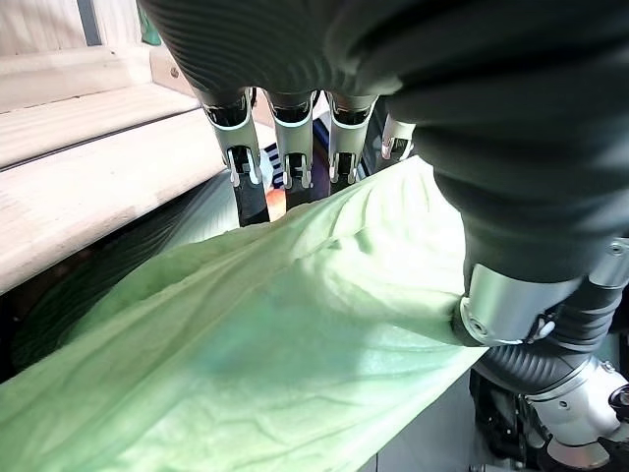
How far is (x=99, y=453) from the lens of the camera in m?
0.08

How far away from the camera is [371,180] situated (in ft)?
0.47

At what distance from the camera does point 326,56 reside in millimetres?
62

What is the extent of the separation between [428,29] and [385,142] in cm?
10.0

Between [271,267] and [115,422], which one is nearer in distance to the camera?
[115,422]

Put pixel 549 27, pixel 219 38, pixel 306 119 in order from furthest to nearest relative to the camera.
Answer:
pixel 306 119 → pixel 219 38 → pixel 549 27

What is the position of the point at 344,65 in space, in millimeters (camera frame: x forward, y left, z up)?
(62, -5, 38)

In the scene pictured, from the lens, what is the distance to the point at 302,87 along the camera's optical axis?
77 mm

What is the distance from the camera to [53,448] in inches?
3.05

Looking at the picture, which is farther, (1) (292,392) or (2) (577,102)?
(1) (292,392)

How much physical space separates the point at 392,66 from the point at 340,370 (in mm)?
84

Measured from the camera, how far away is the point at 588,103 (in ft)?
0.13

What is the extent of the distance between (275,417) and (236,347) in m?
0.02

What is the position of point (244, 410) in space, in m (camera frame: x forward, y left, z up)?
(0.090, 0.022, -0.045)

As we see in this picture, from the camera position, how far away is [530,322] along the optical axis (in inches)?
3.06

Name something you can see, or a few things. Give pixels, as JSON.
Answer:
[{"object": "cabbage", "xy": [296, 335]}]

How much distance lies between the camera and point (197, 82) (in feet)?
0.28

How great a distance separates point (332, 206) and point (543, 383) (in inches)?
6.20
